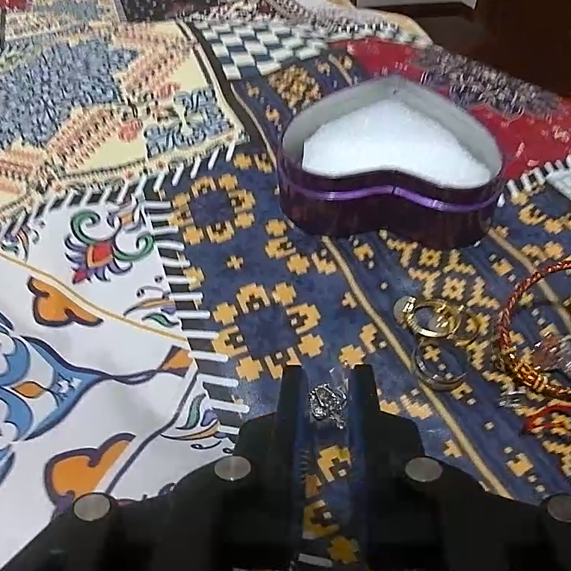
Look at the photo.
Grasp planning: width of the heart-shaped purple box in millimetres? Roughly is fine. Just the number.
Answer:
99
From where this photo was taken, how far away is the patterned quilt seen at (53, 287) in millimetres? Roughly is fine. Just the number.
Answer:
172
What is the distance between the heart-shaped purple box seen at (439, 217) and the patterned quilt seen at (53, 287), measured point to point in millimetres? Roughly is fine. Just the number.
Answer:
167
